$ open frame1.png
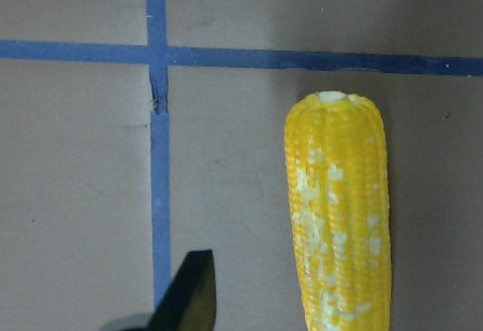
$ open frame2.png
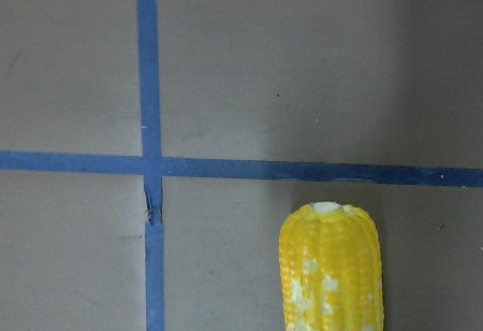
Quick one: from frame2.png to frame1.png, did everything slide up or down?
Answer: Up
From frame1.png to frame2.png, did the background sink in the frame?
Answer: Yes
